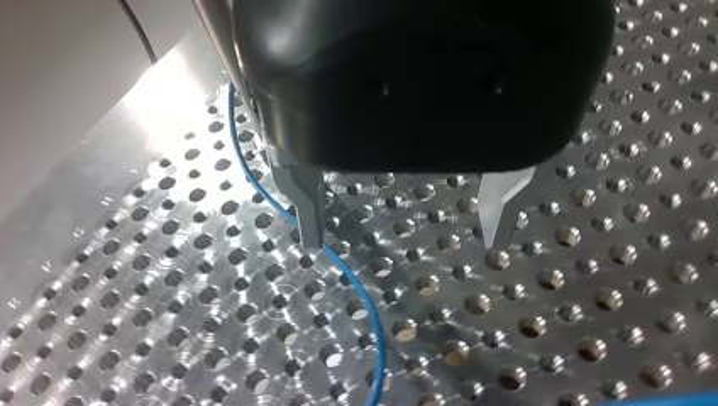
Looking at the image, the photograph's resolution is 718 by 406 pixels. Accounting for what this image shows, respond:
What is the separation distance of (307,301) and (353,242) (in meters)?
0.031

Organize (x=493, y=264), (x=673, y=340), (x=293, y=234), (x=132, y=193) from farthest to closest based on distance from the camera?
(x=132, y=193) > (x=293, y=234) > (x=493, y=264) > (x=673, y=340)

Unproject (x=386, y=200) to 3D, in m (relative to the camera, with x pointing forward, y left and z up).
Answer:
(0.223, -0.010, 0.008)

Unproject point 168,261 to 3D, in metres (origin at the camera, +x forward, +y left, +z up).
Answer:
(0.226, 0.086, -0.019)

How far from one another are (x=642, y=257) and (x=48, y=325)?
0.239m

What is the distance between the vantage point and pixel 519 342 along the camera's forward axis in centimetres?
17.8

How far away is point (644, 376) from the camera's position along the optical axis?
0.167m

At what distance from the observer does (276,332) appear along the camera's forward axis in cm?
19.7

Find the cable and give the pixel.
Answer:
(363,295)

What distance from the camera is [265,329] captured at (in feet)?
0.653

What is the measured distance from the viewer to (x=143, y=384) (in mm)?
195

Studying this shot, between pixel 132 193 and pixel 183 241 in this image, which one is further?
pixel 132 193

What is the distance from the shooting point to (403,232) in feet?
0.697

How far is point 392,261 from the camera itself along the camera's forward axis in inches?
8.09

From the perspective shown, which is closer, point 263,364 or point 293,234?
point 263,364

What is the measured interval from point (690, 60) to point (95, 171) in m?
0.293

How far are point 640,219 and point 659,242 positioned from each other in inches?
0.45

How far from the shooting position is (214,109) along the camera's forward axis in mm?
277
